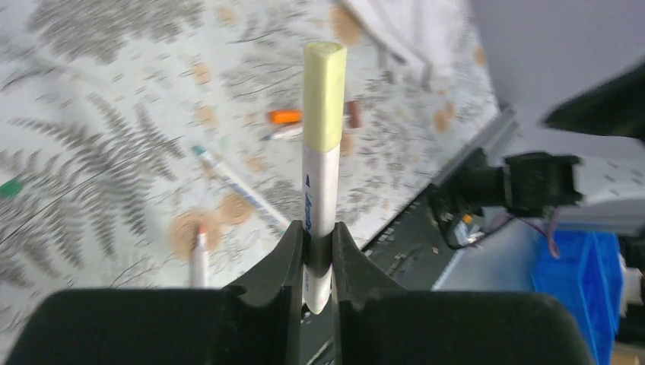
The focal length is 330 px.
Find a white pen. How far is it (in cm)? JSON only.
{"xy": [325, 53], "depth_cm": 8.6}
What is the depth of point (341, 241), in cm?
11.2
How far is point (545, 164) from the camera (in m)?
0.42
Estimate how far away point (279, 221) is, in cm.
29.4
